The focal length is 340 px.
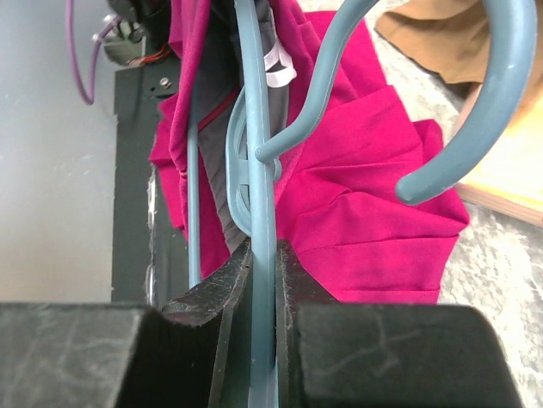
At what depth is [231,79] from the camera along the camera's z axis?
0.186m

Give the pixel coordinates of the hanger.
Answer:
(264,213)

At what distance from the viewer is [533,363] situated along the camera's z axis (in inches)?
13.04

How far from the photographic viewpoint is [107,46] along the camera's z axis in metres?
0.478

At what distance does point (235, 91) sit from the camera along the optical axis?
0.621 ft

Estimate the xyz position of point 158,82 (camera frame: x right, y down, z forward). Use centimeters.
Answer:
(-15.0, -16.2, 45.1)

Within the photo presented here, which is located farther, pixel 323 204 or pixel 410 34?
pixel 410 34

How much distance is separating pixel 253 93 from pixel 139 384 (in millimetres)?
117

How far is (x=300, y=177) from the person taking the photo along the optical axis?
0.361 metres

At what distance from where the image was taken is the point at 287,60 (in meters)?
0.157

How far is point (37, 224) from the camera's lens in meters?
0.451

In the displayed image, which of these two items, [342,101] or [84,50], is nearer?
[342,101]

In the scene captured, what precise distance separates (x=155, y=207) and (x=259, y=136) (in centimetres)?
33.0

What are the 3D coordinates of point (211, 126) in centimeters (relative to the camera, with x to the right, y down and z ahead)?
(-3.5, -4.5, 19.5)

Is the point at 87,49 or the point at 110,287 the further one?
the point at 87,49

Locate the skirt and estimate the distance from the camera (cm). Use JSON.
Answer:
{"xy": [358, 205], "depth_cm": 34.5}

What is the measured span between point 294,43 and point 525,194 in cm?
28.2

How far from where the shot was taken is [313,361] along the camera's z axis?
31 millimetres

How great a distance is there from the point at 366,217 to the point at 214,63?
0.223 meters
